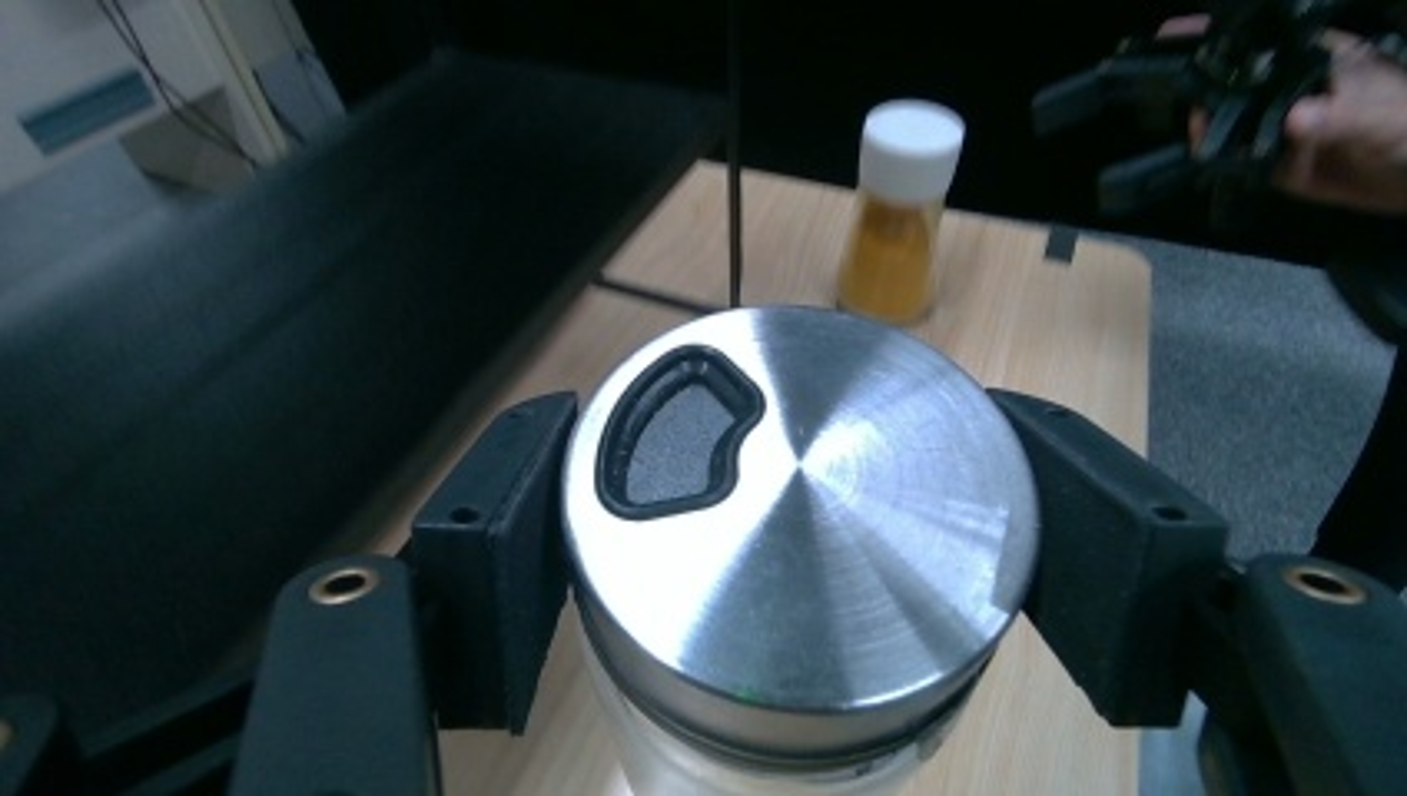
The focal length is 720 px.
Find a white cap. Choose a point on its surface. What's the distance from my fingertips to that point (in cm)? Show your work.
Where the fingertips would meet: at (769, 440), depth ≈ 11.2 cm
White cap: at (910, 144), depth ≈ 50.8 cm
Ahead = object depth − fingertip depth = 50.8 − 11.2 = 39.6 cm
Right of the fingertips ≈ 13.8 cm
Down from the fingertips ≈ -18.6 cm
Straight-line distance = √(ahead² + right² + down²) = √(39.6² + 13.8² + (-18.6)²) = 45.9 cm
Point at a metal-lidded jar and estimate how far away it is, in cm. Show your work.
Location: (798, 489)
Opposite edges: (572, 552), (1037, 545)
Size in the image = √((1037 − 572)² + (552 − 545)²) = 465 px
True size ≈ 5.0 cm
Depth = focal length × true size / size in the image = 720 × 5.0 / 465 = 7.7 cm
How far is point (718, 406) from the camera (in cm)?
9.0
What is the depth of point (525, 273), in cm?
35.9
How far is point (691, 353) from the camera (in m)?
0.093
